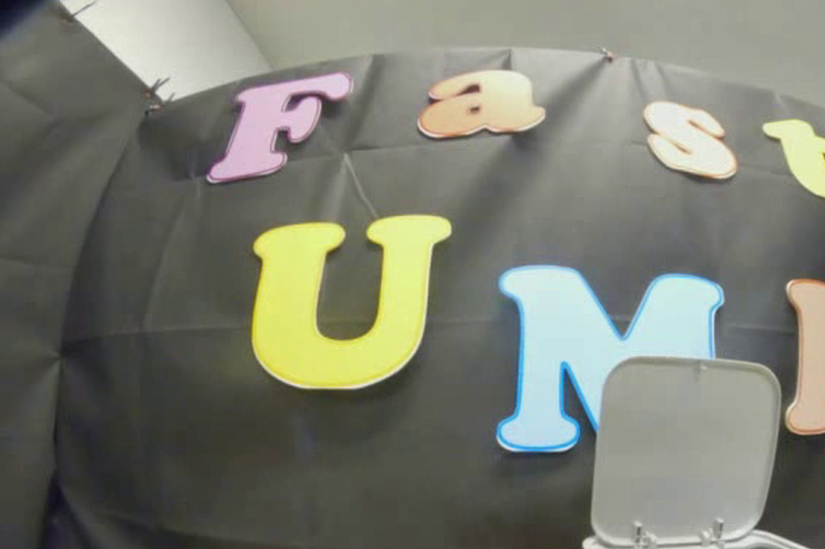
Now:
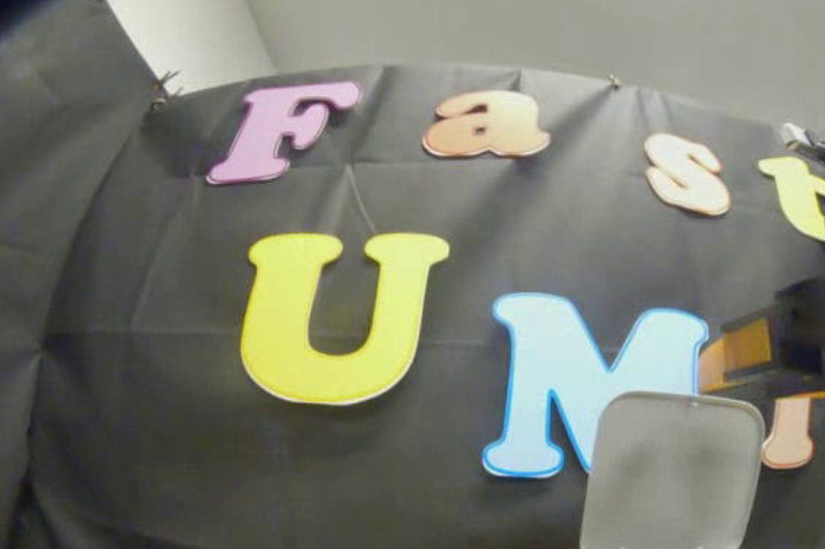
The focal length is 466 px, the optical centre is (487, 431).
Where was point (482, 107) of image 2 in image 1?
[475, 87]
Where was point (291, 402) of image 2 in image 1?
[304, 389]
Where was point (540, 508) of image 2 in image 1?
[559, 482]
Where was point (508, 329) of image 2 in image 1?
[516, 303]
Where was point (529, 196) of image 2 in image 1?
[529, 170]
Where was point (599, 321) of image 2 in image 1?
[609, 290]
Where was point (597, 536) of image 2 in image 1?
[609, 510]
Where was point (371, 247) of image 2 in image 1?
[373, 231]
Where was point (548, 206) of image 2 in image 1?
[549, 179]
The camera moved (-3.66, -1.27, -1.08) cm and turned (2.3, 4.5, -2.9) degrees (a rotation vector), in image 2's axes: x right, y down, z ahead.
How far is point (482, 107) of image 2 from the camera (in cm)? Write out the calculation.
Match in image 1: (475, 87)
Lens distortion: too large to triangulate
Depth by eye ≈ 80.6 cm
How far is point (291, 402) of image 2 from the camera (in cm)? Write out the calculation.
Match in image 1: (304, 389)
Lens distortion: too large to triangulate
Depth by eye ≈ 75.2 cm
